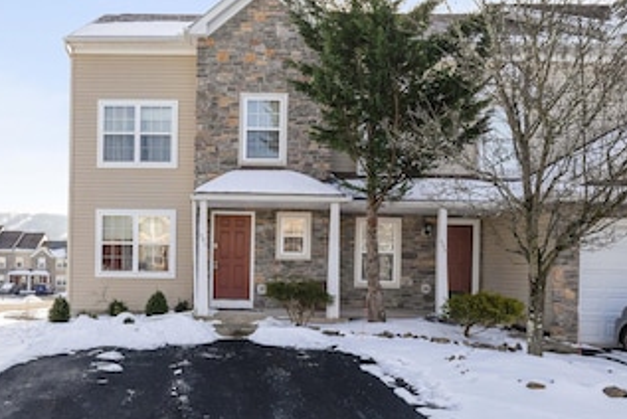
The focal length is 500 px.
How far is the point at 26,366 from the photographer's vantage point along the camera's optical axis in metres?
7.07

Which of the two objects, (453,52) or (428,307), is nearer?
(453,52)

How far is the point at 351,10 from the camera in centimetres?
1209

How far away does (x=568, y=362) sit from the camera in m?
9.00

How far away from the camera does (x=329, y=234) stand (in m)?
13.6

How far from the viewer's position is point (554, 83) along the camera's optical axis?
10.3 metres

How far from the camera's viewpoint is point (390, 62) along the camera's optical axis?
11.5m

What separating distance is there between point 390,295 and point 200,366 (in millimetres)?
7847

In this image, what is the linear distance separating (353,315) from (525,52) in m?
6.96

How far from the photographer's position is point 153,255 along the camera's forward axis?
13127mm

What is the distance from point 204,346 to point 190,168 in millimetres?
5937

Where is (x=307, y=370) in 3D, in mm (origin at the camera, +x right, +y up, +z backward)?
(-136, -2537, -7856)

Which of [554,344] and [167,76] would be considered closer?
[554,344]

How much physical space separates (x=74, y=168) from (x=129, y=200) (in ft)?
5.67

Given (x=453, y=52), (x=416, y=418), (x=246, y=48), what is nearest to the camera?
(x=416, y=418)

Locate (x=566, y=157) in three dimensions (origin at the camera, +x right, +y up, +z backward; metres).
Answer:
(3.72, 0.73, -9.06)

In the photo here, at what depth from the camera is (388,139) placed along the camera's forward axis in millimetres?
11573

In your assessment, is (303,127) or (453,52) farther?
(303,127)

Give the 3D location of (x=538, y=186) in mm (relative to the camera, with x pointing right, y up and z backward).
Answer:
(3330, 285, -8968)

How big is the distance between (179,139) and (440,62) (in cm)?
649

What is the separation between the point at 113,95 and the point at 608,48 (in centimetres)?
1057

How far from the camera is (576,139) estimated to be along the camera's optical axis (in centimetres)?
873

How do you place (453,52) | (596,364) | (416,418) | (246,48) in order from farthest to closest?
(246,48), (453,52), (596,364), (416,418)
